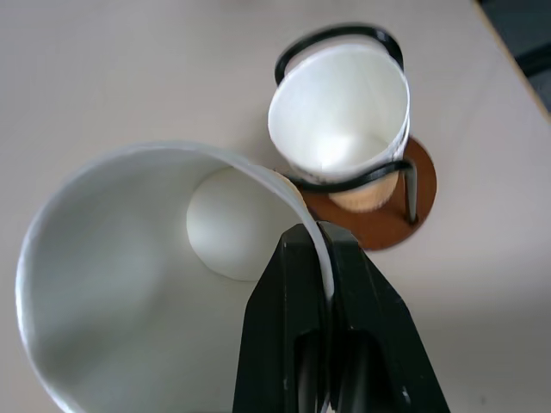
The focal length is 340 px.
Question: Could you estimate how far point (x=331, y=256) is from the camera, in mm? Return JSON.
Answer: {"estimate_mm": 71}

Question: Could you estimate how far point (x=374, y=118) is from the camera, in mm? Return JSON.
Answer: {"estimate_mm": 224}

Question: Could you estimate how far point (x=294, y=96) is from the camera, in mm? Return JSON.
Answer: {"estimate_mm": 208}

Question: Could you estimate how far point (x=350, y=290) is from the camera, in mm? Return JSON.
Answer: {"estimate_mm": 63}

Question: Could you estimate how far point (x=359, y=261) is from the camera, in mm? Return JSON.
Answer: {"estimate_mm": 69}

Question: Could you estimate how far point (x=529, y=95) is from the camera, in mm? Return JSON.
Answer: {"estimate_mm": 252}

